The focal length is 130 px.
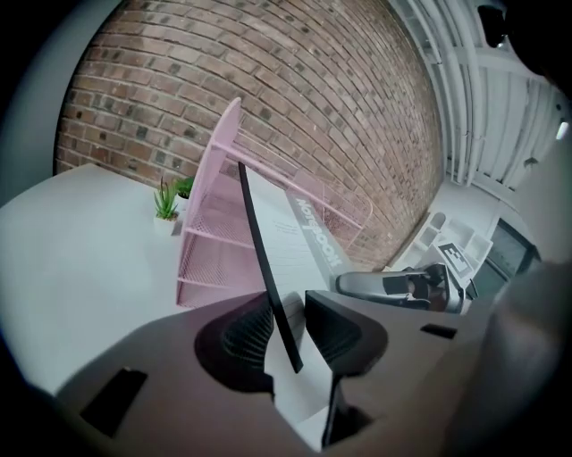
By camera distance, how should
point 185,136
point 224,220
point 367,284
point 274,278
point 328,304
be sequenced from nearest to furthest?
point 328,304 → point 274,278 → point 367,284 → point 224,220 → point 185,136

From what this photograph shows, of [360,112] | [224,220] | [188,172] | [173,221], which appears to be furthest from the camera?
[360,112]

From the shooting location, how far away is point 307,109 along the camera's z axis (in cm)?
41.7

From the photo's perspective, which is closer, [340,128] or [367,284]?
[367,284]

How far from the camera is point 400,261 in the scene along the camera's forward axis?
1.72m

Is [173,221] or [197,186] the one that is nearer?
[197,186]

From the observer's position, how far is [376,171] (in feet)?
2.38

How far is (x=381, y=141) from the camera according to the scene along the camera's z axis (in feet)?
2.02

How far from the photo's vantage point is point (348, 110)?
46.3 centimetres

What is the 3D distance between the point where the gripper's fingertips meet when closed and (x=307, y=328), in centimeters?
3.5

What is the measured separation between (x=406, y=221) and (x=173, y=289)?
2070 mm

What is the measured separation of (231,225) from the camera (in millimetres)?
154

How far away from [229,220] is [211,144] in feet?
0.31

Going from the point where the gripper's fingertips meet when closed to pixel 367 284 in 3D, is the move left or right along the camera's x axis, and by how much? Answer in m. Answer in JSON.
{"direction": "right", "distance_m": 0.073}

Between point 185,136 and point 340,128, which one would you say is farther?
point 340,128

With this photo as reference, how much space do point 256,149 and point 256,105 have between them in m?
0.15

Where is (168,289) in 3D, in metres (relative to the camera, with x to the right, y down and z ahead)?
(-0.205, 0.110, 0.175)

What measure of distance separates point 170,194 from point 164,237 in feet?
0.34

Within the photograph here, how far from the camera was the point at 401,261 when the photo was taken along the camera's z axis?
1716 mm

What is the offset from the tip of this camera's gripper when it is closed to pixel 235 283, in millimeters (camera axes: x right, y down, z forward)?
(-83, 29, 69)

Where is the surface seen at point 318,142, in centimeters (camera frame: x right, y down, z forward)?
(13.1, -35.6, 50.8)

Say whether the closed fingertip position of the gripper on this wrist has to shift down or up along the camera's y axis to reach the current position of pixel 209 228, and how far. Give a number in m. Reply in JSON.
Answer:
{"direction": "up", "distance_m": 0.052}

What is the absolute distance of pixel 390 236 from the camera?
1347mm

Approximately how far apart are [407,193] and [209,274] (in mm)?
1575

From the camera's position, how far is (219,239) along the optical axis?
0.409ft

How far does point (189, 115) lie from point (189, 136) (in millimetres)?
68

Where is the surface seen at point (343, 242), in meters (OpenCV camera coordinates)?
(0.095, 0.027, 0.217)
